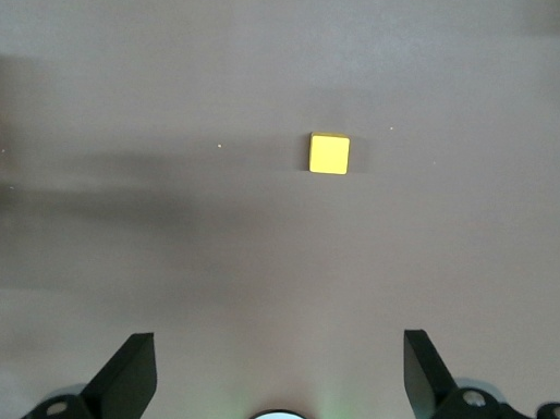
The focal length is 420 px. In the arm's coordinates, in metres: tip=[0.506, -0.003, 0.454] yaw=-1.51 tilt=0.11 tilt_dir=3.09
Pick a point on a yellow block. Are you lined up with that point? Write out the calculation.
Yellow block: pixel (329, 153)
Spot straight below the gripper: (300, 156)
Offset right in the picture ≈ 0.040 m
Offset up in the picture ≈ 0.010 m
Picture right, in the arm's axes = (cos(yaw), sin(yaw)) = (cos(-1.51), sin(-1.51)) = (0.061, -0.998)
Picture up, in the arm's axes = (-sin(yaw), cos(yaw)) = (0.998, 0.061)
Move = offset right · picture right + offset up · picture up = 0.040 · (0.061, -0.998) + 0.010 · (0.998, 0.061) = (0.012, -0.039) m
Goal = tip + move = (0.506, -0.003) + (0.012, -0.039) = (0.518, -0.042) m
Distance to move = √(0.012² + (-0.039)²) = 0.041 m
Lined up (within 0.02 m)? 0.041 ≥ 0.02, so no
